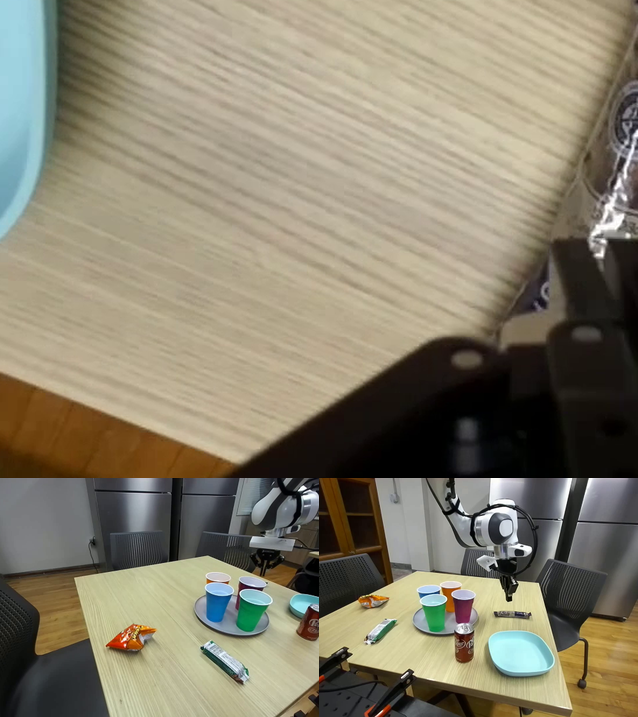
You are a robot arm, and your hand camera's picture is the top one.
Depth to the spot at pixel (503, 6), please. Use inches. 8.9 in
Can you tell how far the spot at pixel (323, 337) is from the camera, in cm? 29.2 cm
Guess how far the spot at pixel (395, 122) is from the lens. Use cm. 24.8 cm
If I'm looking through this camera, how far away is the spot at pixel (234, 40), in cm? 24.5 cm
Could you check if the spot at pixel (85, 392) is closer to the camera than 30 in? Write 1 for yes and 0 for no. 1
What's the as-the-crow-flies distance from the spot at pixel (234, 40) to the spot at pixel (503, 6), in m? 0.076 m
